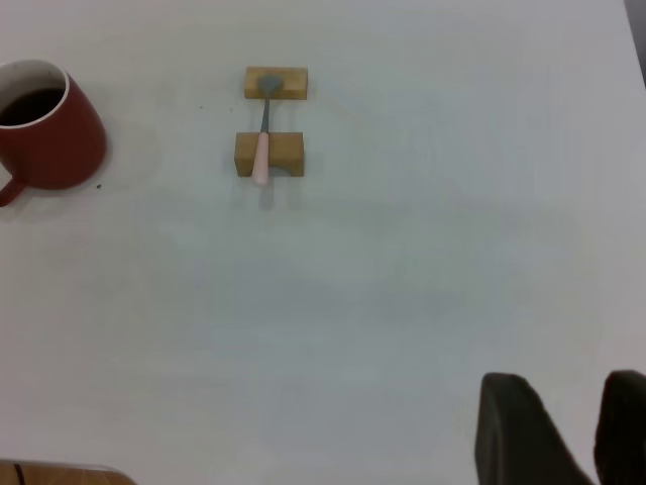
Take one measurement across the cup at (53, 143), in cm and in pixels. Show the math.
Physical span ≈ 10.6 cm
Endpoints: (53, 65), (53, 189)
Apparent span = 189 − 65 = 124 px
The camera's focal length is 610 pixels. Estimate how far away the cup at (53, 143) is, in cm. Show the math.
Distance = focal length × physical span ÷ apparent span = 610 × 10.6 ÷ 124 = 52.1 cm
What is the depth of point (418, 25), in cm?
67.1
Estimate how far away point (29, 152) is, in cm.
49.7
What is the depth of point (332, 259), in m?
0.529
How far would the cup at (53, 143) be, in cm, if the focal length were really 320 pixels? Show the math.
Distance = focal length × physical span ÷ apparent span = 320 × 10.6 ÷ 124 = 27.4 cm
